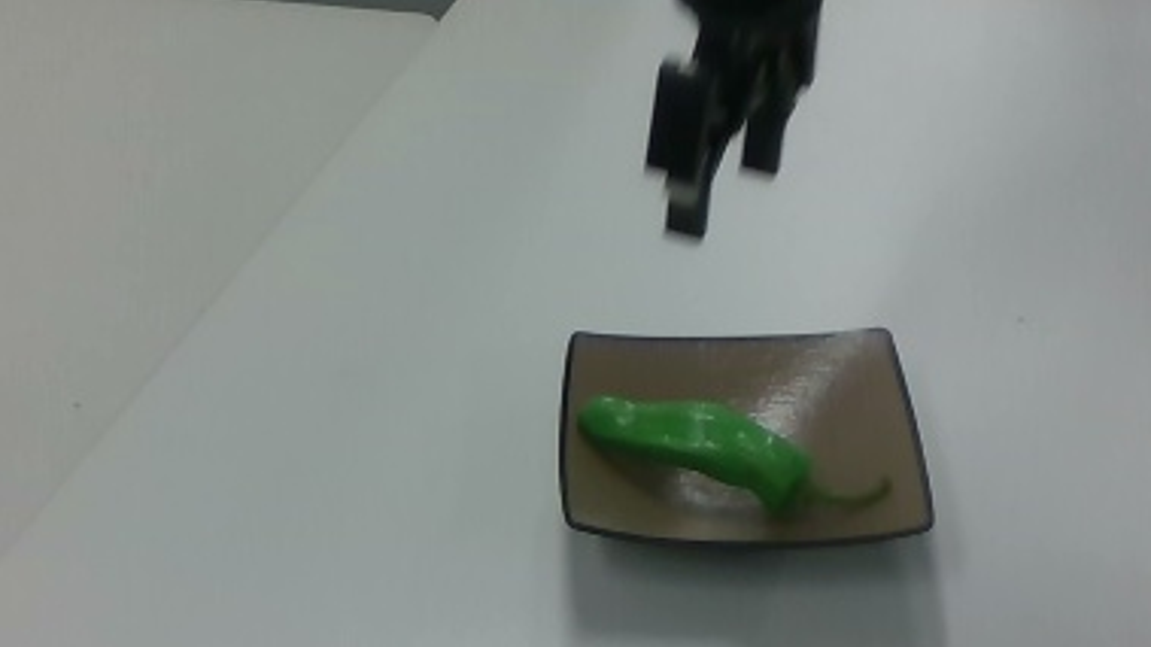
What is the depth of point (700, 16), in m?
0.921
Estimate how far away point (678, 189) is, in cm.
95.5
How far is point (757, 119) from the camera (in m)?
1.023
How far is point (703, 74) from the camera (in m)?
0.902
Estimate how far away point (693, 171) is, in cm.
92.5
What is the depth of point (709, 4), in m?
0.914
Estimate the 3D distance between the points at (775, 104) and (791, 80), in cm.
3.0
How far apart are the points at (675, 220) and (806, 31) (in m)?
0.132
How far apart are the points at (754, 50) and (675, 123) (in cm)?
6.4
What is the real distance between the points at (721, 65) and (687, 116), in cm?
3.4
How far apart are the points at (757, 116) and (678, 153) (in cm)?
10.8
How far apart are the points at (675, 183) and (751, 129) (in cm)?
10.0
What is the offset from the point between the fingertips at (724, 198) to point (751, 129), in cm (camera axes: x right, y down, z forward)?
1.9, -4.1, 2.0
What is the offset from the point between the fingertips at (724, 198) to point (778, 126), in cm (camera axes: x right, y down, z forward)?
3.2, -4.1, 0.9
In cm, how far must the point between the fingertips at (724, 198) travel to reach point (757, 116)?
5.3
